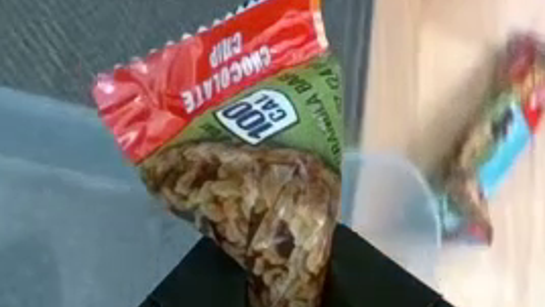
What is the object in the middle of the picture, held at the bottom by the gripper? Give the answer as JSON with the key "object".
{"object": "chocolate chip granola bar"}

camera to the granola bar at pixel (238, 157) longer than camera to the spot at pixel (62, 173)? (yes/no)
no

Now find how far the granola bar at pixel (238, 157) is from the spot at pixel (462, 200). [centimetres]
approx. 21.5 cm

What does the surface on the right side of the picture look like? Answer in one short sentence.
It is a light, wood-coloured surface.

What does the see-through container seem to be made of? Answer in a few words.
Clear plastic

